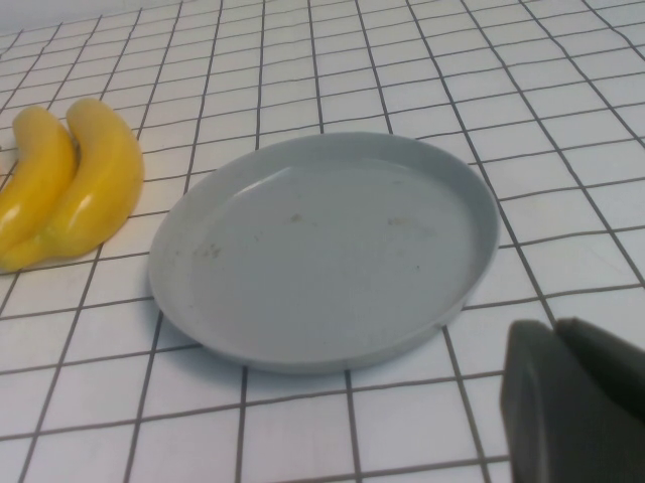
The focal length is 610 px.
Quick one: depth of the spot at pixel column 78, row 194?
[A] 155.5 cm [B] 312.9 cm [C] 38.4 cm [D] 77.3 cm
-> C
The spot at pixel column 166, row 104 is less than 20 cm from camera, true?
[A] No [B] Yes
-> A
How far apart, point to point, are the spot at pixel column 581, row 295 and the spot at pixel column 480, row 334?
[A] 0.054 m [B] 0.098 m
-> A
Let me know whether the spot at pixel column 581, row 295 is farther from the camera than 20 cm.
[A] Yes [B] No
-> A
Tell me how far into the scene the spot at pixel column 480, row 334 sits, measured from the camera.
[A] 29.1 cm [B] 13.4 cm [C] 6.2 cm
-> A
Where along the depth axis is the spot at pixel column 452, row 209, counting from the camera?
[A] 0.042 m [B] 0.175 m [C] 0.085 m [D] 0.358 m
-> D
